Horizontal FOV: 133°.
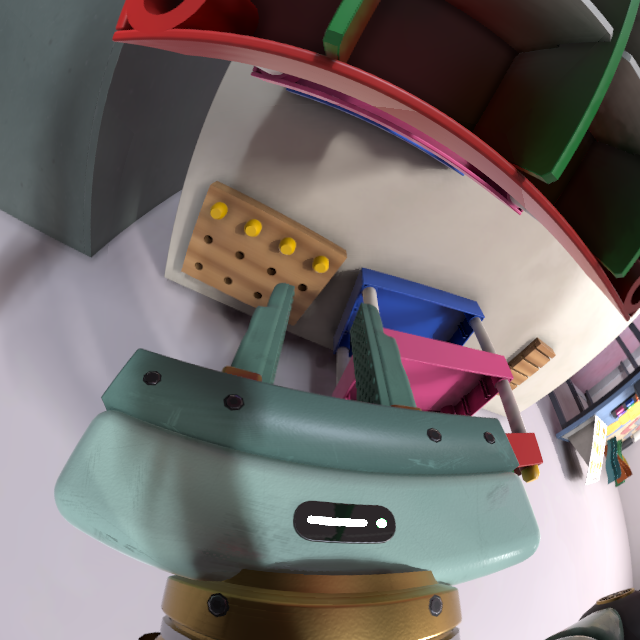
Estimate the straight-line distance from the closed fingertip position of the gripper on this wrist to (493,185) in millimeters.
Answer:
166

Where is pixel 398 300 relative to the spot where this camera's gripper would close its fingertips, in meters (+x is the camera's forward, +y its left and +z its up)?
(0.264, -0.120, 0.024)

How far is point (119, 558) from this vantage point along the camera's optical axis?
0.153 metres

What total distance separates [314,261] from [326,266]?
0.017m

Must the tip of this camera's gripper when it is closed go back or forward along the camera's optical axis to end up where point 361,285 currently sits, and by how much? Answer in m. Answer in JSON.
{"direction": "forward", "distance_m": 0.210}

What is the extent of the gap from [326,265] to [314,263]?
1.6cm

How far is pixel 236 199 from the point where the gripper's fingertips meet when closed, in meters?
0.233

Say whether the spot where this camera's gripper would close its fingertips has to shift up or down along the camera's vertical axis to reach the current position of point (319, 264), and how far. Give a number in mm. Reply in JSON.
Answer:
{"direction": "up", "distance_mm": 65}

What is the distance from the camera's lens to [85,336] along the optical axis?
0.953ft

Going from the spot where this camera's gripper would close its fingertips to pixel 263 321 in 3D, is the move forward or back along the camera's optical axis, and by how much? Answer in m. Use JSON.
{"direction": "back", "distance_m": 0.044}

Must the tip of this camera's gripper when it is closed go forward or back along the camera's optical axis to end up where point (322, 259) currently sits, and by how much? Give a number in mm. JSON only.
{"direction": "forward", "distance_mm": 194}

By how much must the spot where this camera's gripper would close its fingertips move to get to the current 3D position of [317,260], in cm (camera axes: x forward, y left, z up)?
(19.4, 0.5, 7.0)

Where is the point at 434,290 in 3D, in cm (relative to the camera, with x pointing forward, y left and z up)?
(39.3, -17.4, 4.5)

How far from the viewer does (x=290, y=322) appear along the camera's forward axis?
43.8cm

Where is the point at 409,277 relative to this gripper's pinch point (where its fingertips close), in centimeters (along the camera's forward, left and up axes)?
(23.9, -13.1, 5.7)

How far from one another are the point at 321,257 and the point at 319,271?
1.8 centimetres

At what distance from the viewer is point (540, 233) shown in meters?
0.312

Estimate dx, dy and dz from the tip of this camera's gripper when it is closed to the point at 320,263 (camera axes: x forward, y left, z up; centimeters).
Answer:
(19.2, 0.1, 6.6)

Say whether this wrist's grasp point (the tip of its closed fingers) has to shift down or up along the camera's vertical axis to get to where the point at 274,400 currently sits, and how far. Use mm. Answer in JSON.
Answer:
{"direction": "down", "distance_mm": 25}

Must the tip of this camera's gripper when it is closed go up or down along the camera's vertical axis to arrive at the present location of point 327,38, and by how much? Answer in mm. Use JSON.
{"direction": "up", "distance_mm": 40}
